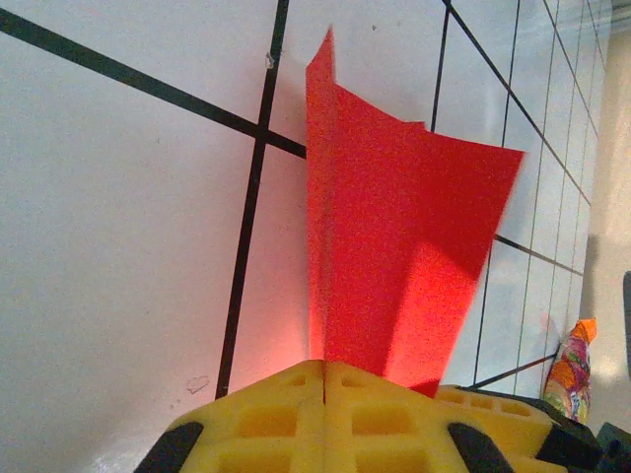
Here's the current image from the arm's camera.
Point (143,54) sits 8.6 cm from the camera.
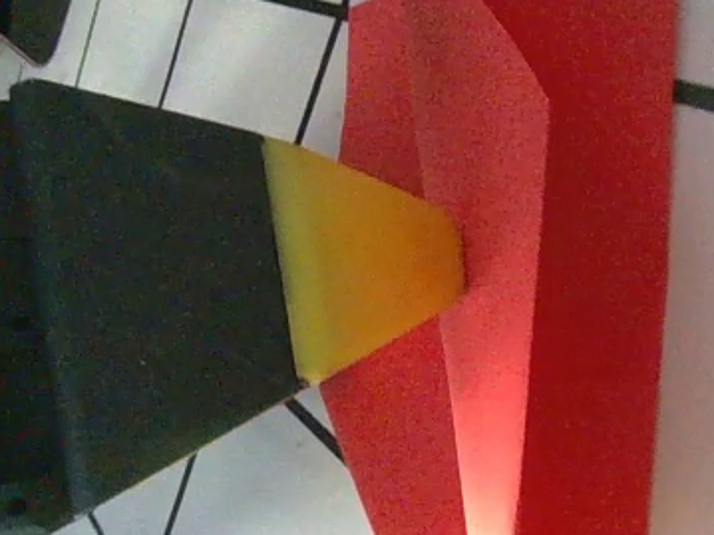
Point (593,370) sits 13.1 cm from the camera.
